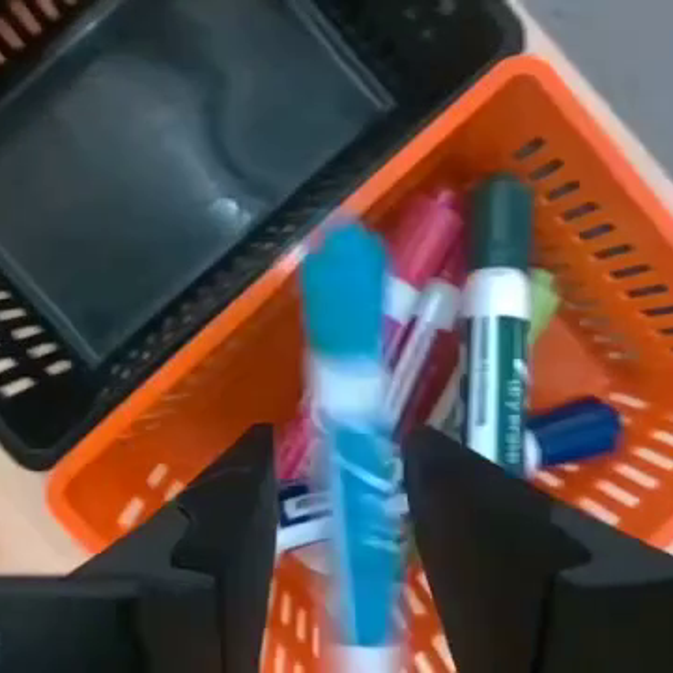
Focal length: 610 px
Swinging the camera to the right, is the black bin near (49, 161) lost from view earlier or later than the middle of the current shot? earlier
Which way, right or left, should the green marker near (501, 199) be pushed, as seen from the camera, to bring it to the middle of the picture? left
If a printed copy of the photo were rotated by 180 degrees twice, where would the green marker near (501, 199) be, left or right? right
